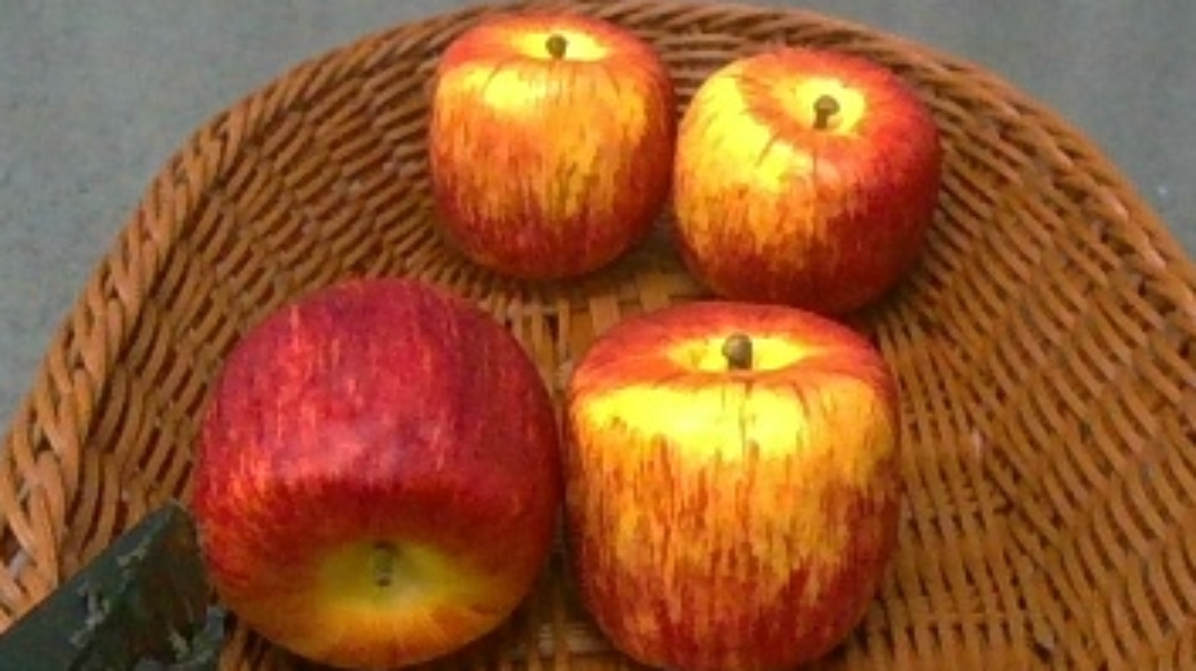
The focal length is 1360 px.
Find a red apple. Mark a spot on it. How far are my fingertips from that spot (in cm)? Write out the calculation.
Where the fingertips would meet: pixel (743, 521), depth ≈ 10.2 cm
Red apple: pixel (547, 99), depth ≈ 35.8 cm
Forward = object depth − fingertip depth = 35.8 − 10.2 = 25.6 cm
Right of the fingertips ≈ -2.9 cm
Down from the fingertips ≈ -5.7 cm
Total distance = √(forward² + right² + down²) = √(25.6² + (-2.9)² + (-5.7)²) = 26.4 cm
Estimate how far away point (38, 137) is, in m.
0.502
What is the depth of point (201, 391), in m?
0.302
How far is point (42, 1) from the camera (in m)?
0.633
